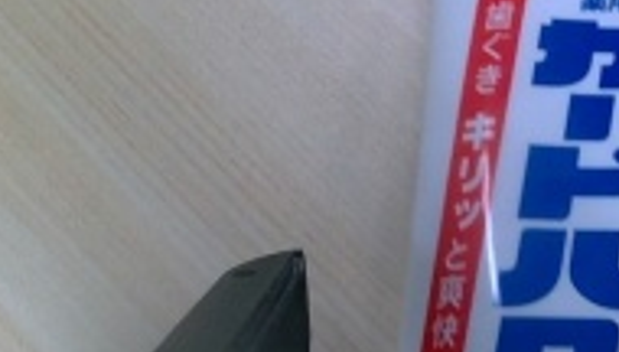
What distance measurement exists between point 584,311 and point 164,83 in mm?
90

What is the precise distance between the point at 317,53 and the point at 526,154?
5.0 centimetres

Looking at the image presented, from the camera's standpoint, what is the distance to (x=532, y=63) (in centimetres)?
10.9

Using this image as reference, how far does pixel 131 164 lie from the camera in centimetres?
14.6

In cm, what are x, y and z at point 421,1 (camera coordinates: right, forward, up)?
(2.2, 13.6, 3.3)

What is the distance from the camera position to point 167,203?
0.143 m

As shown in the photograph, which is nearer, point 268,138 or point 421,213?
point 421,213

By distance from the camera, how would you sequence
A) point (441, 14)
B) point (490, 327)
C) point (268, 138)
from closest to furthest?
point (490, 327) → point (441, 14) → point (268, 138)

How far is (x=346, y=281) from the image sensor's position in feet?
0.440

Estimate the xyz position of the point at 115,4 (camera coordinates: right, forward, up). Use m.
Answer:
(-0.035, 0.149, 0.032)

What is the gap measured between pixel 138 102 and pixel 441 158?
64 millimetres

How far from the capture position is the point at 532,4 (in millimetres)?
112

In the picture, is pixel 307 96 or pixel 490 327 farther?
pixel 307 96

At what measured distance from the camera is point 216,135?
0.467ft

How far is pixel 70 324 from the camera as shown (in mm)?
146

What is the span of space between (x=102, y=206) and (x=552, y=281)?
89 mm

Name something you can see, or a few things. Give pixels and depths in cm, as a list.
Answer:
- white plastic toothpaste tube (555, 268): 9.7 cm

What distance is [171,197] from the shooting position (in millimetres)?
143
